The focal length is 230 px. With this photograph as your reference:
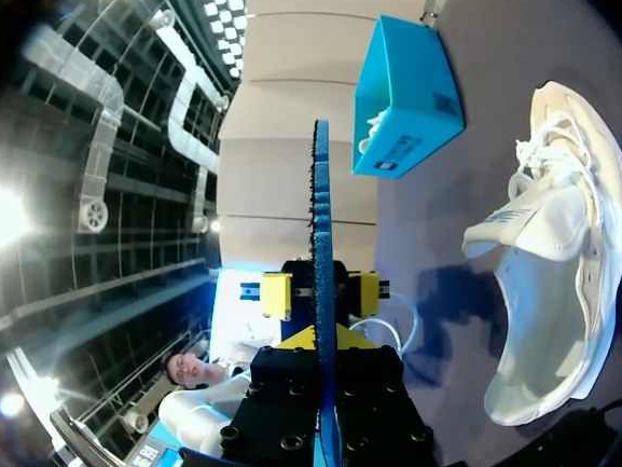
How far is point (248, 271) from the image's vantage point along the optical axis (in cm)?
195.2

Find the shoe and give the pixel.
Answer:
(555, 289)

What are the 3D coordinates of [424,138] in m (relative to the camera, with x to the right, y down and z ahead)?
(0.212, -0.184, 0.368)

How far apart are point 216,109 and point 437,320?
24.739ft

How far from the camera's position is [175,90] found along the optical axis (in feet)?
13.890

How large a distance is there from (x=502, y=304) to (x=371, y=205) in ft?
5.602

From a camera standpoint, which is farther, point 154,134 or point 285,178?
point 154,134

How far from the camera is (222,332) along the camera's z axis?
163.3 cm

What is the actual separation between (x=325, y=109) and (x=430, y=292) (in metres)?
1.843

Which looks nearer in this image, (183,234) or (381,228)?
(381,228)

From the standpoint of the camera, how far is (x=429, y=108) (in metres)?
0.293

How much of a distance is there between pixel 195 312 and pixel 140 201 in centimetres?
398.9

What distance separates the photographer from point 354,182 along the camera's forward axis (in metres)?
1.816

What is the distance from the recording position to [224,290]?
180.3 cm

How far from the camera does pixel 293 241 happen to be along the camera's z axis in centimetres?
197.1

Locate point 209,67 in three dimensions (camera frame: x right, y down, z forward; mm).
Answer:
(-3046, -4831, 4822)

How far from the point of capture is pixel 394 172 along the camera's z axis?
586 millimetres

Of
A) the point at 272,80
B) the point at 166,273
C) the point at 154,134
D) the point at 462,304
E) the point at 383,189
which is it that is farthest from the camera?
the point at 166,273
